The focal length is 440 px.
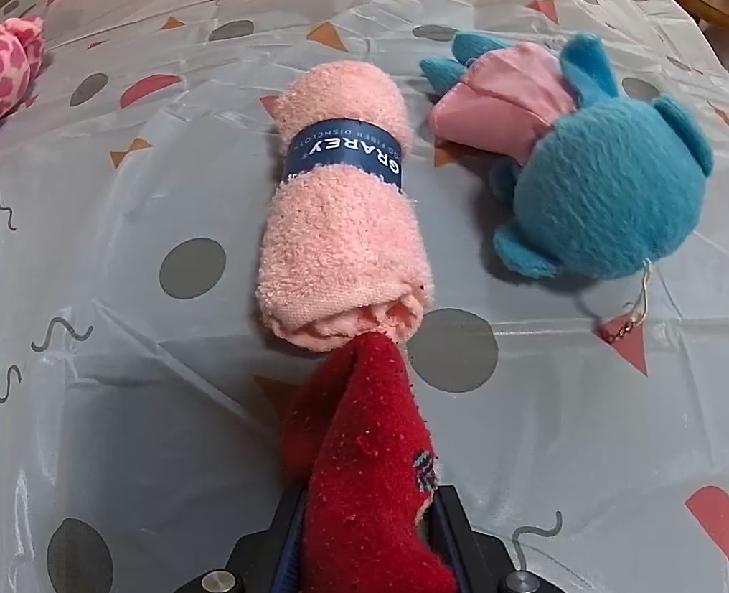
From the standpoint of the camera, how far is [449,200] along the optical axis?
17.8 cm

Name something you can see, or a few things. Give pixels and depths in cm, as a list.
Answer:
- patterned tabletop (628, 454): 12.4 cm
- limp red sock (372, 511): 9.2 cm

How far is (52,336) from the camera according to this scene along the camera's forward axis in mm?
143

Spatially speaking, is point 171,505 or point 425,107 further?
point 425,107

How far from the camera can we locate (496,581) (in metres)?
0.071

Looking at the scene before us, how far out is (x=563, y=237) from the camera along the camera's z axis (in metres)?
0.133

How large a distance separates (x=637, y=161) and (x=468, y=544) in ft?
0.387

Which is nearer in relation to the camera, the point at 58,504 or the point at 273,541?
the point at 273,541

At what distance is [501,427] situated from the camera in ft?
0.425

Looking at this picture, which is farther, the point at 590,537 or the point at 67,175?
the point at 67,175

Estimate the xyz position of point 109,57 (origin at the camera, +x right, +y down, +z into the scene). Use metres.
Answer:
(-0.189, -0.193, 0.259)

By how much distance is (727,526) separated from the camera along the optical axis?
106 mm

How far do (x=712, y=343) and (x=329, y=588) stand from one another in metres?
0.178

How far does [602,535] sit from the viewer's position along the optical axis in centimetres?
11.0

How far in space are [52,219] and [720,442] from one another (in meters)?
0.310

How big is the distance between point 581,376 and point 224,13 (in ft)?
1.081

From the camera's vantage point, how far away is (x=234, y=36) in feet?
0.805

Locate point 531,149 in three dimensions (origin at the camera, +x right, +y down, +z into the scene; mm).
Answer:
(63, -59, 156)
